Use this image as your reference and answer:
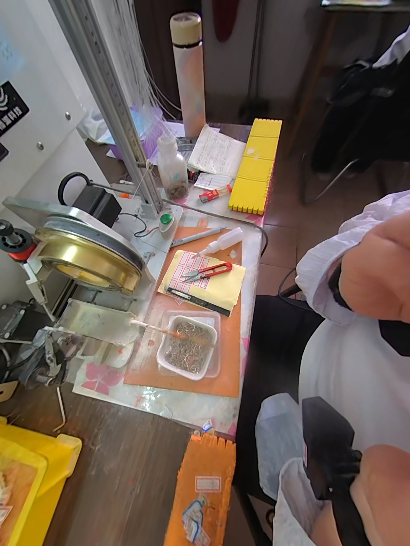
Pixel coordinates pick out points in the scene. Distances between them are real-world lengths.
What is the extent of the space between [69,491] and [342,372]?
1.335 ft

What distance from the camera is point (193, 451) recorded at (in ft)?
0.856

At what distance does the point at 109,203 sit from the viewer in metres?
0.339

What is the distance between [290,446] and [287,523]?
18.6 cm

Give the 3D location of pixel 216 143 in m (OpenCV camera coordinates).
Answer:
(0.032, -0.369, 0.529)

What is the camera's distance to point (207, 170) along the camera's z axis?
50.2cm

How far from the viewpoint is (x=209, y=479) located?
0.811ft

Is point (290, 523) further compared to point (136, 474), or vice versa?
point (136, 474)

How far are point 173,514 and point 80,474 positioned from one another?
0.141 m

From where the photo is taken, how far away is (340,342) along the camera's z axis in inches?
9.97

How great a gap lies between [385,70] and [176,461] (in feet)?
4.171

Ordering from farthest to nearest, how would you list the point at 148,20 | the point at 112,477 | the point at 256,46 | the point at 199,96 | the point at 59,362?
the point at 256,46 > the point at 148,20 > the point at 199,96 > the point at 112,477 > the point at 59,362

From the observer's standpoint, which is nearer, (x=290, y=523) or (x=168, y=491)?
(x=290, y=523)

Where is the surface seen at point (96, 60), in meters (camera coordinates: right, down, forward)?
(-0.122, -0.238, 0.208)

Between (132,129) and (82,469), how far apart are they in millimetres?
510

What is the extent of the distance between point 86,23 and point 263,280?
3.845 feet

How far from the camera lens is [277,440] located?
1.039ft

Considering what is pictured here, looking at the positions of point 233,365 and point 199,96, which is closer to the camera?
point 233,365

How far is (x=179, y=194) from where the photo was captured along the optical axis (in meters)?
0.466

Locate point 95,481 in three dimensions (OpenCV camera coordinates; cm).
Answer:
(-15.4, 29.4, 26.2)

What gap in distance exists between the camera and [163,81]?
3.300 feet

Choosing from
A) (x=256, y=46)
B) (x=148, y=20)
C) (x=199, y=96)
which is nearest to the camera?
(x=199, y=96)

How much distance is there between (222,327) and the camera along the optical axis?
33.5cm
